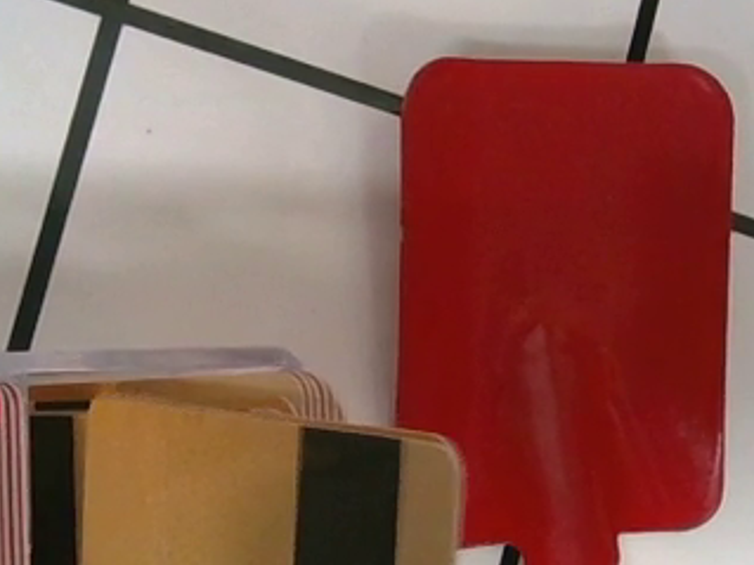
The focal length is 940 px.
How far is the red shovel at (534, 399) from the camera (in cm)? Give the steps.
Physical size ≈ 6.5 cm
Edge pixels: (401, 397), (723, 404)
Apparent size = √((723 − 401)² + (404 − 397)²) = 322 px
Depth = focal length × physical size / apparent size = 940 × 6.5 / 322 = 19.0 cm
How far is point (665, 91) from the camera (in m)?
0.17
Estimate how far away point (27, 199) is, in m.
0.17
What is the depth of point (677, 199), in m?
0.17
